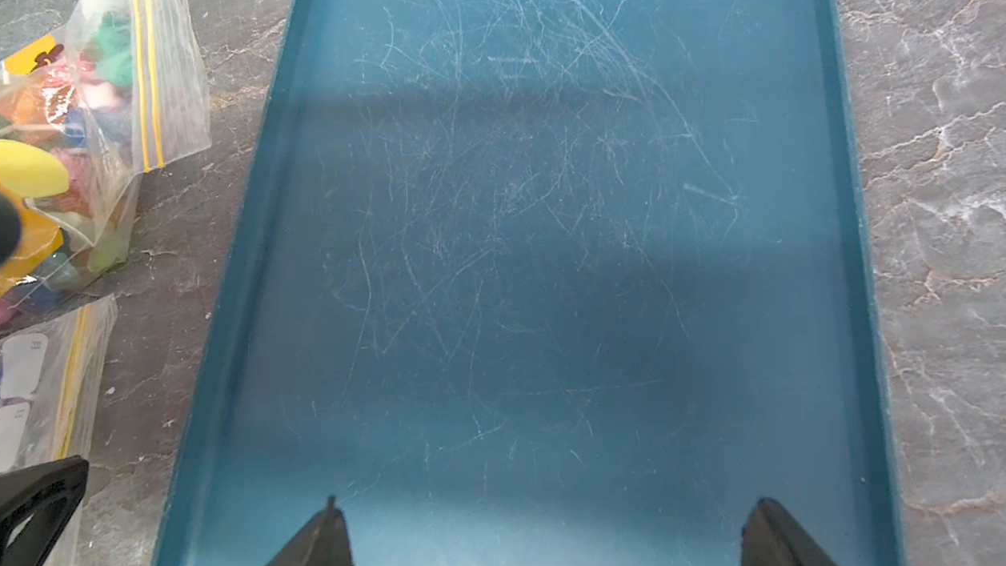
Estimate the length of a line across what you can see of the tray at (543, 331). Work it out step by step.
True size ≈ 28.2 cm
Edges: (214, 320), (867, 264)
Size in the image = √((867 - 214)² + (320 - 264)²) = 655 px
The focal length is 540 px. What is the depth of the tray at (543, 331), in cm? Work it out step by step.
Depth = focal length × true size / size in the image = 540 × 28.2 / 655 = 23.2 cm
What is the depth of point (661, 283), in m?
0.218
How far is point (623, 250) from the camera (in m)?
0.225
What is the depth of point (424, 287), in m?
0.240
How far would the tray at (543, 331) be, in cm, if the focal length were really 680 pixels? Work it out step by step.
Depth = focal length × true size / size in the image = 680 × 28.2 / 655 = 29.3 cm
